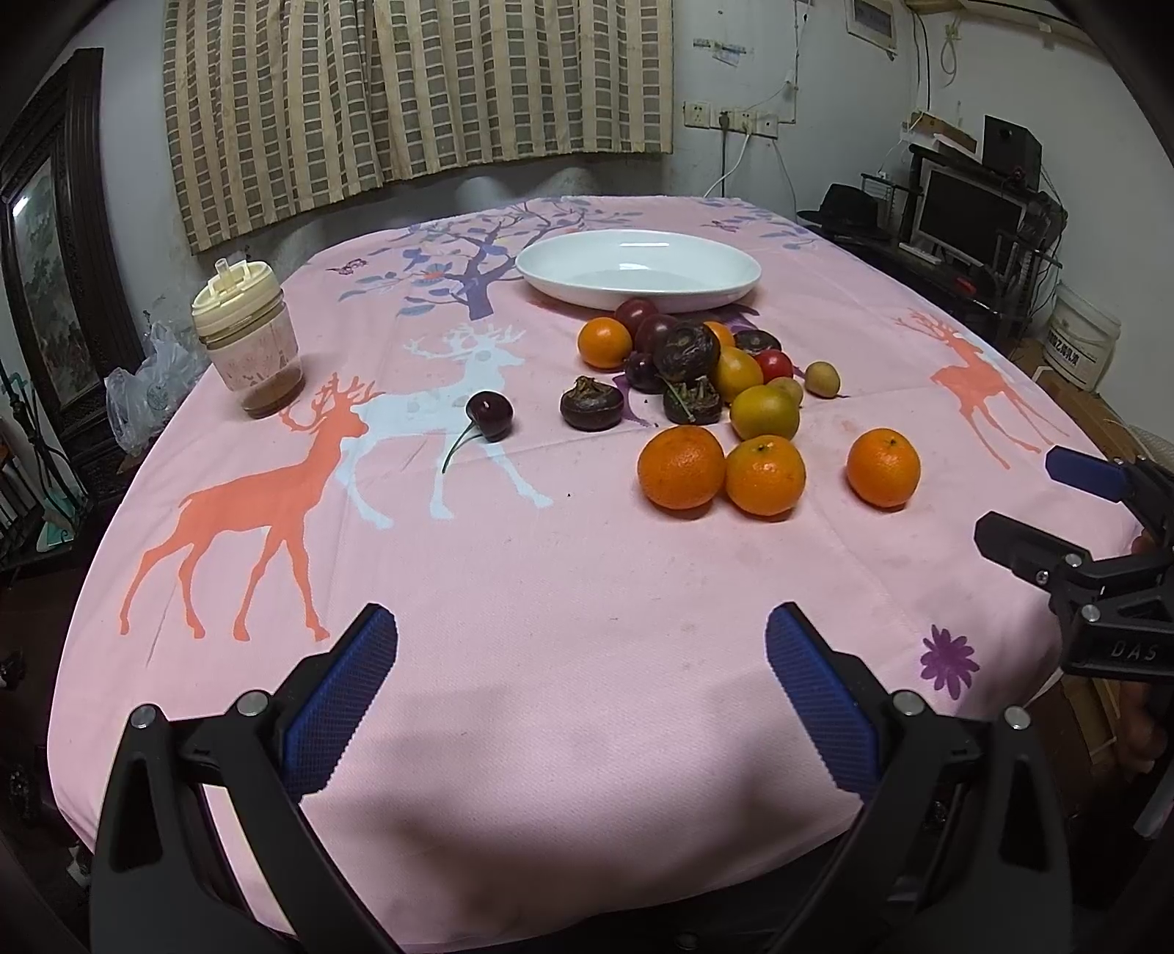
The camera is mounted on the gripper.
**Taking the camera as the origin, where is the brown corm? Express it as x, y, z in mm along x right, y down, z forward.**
(6, -46, 259)

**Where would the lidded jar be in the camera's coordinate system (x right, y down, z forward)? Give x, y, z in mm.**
(-256, -106, 265)

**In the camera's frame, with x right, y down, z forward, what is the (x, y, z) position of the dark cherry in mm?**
(-52, -39, 256)

